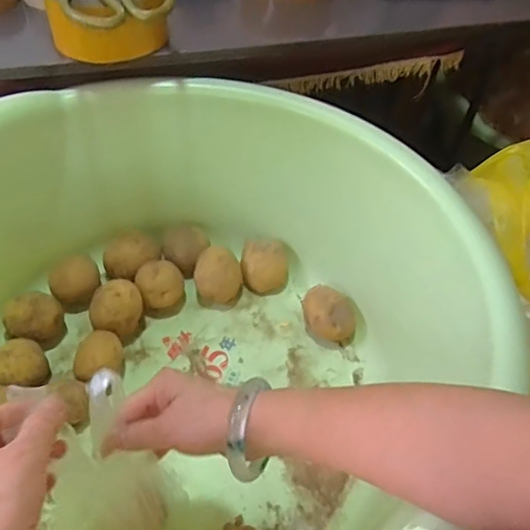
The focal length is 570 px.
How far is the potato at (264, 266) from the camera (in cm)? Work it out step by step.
Edge pixels: (264, 238), (264, 295)
Real size ≈ 7.1 cm
Size in pixels = 295 - 238 = 57 px
Distance = focal length × real size / size in pixels = 570 × 7.1 / 57 = 71.0 cm
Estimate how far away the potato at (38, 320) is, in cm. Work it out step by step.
Edge pixels: (2, 321), (65, 321)
Real size ≈ 7.2 cm
Size in pixels = 65 - 2 = 63 px
Distance = focal length × real size / size in pixels = 570 × 7.2 / 63 = 65.1 cm
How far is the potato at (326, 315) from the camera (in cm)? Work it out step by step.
Edge pixels: (329, 286), (329, 342)
Real size ≈ 6.7 cm
Size in pixels = 342 - 286 = 56 px
Distance = focal length × real size / size in pixels = 570 × 6.7 / 56 = 68.2 cm
